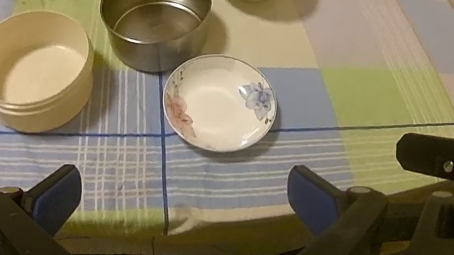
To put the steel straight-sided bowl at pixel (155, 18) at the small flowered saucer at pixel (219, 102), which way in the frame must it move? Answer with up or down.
down

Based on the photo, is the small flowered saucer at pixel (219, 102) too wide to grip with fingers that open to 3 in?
yes

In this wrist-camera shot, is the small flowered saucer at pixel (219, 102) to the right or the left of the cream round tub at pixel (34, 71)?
right

